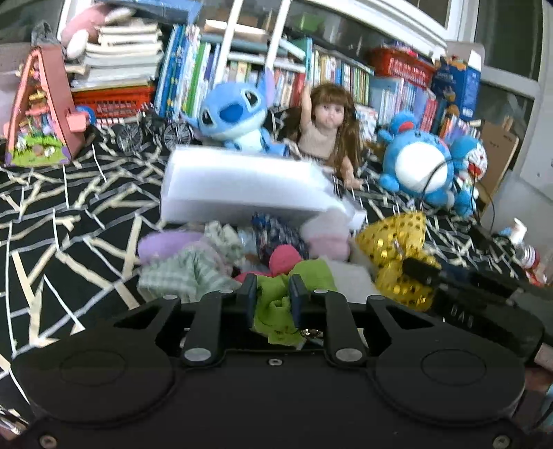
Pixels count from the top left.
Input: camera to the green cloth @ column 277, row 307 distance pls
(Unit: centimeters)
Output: 13
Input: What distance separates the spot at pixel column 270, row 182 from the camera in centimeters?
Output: 47
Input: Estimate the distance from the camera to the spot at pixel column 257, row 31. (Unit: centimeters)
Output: 52
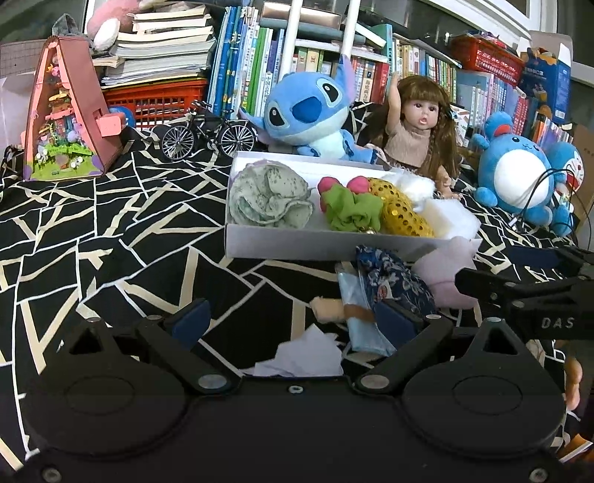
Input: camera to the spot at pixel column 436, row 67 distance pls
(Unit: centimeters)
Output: 53
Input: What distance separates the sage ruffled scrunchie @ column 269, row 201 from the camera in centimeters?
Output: 26
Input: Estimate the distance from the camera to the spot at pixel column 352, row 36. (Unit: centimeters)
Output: 43
